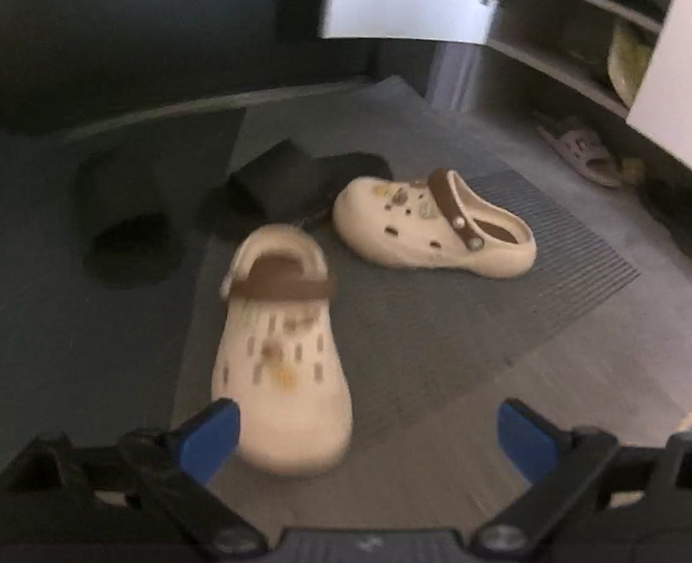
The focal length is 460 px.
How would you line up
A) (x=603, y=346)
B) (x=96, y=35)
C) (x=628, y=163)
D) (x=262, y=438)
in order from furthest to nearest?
(x=628, y=163), (x=96, y=35), (x=603, y=346), (x=262, y=438)

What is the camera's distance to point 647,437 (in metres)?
0.39

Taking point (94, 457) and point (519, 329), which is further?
point (519, 329)

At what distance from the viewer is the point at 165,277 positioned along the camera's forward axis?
466 millimetres

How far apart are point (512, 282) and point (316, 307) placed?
0.29 m

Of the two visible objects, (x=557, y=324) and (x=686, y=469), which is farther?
(x=557, y=324)

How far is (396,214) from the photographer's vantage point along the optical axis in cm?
50.0

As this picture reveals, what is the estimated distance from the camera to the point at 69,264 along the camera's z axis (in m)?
0.46

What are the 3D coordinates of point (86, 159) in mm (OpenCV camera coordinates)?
(-377, -178, 560)

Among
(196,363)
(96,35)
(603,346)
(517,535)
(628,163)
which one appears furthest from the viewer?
(628,163)

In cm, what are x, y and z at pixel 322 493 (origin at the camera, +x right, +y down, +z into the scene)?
(-2.1, 16.7, 32.8)

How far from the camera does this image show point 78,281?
445mm

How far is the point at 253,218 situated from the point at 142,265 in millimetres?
146

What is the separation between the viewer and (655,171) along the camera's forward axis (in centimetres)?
80.8

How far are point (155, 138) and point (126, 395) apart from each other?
0.48 metres

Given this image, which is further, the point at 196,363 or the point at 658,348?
the point at 658,348

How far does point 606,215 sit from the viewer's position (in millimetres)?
716

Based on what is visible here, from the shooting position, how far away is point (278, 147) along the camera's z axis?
0.55 m

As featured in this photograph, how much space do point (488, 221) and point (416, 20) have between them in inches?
17.43

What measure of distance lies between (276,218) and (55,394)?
308 mm

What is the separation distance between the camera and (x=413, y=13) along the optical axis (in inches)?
27.63

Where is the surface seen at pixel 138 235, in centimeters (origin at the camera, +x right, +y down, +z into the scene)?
(-24.0, -5.5, 48.0)

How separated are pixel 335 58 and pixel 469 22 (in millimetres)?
296
